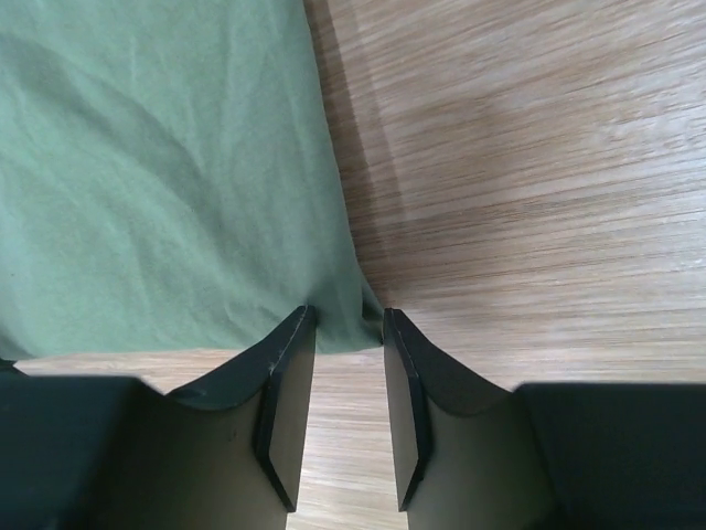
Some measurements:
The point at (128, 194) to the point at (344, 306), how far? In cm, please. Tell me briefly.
Looks like 10.5 cm.

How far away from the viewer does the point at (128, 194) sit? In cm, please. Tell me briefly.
Maybe 18.1 cm.

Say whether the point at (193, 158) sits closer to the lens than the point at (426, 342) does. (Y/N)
N

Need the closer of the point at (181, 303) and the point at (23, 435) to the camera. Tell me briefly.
It's the point at (23, 435).

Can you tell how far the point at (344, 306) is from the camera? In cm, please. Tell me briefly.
Looks like 15.8 cm.

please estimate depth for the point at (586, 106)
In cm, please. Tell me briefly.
Maybe 11.0 cm.

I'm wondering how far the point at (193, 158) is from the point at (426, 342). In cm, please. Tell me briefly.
Close to 11.3 cm.

